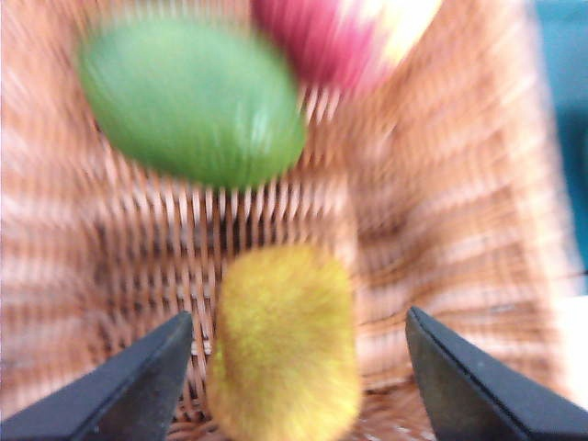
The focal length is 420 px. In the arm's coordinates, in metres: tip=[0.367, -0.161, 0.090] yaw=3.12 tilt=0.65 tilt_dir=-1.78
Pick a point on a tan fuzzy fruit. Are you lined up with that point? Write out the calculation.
Tan fuzzy fruit: pixel (286, 345)
Where the gripper would land, going straight down: (296, 323)
Offset right in the picture ≈ -0.004 m
Offset up in the picture ≈ -0.007 m
Picture right, in the arm's axes = (cos(yaw), sin(yaw)) = (cos(3.12), sin(3.12)) = (-1.000, 0.022)
Picture up, in the arm's axes = (-sin(yaw), cos(yaw)) = (-0.022, -1.000)
Move = offset right × picture right + offset up × picture up = -0.004 × (-1.000, 0.022) + (-0.007) × (-0.022, -1.000) = (0.004, 0.007) m
Goal = tip + move = (0.367, -0.161) + (0.004, 0.007) = (0.371, -0.154) m
Length of the move = √(0.004² + 0.007²) = 0.008 m
Lined up (within 0.02 m)? 0.008 < 0.02, so yes
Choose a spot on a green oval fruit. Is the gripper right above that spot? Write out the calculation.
Green oval fruit: pixel (193, 101)
Where the gripper would land, going straight down: (296, 323)
Offset right in the picture ≈ -0.037 m
Offset up in the picture ≈ 0.071 m
Picture right, in the arm's axes = (cos(yaw), sin(yaw)) = (cos(3.12), sin(3.12)) = (-1.000, 0.022)
Picture up, in the arm's axes = (-sin(yaw), cos(yaw)) = (-0.022, -1.000)
Move = offset right × picture right + offset up × picture up = -0.037 × (-1.000, 0.022) + 0.071 × (-0.022, -1.000) = (0.035, -0.072) m
Goal = tip + move = (0.367, -0.161) + (0.035, -0.072) = (0.402, -0.233) m
Length of the move = √(0.035² + (-0.072)²) = 0.080 m
Lined up (within 0.02 m)? 0.080 ≥ 0.02, so no
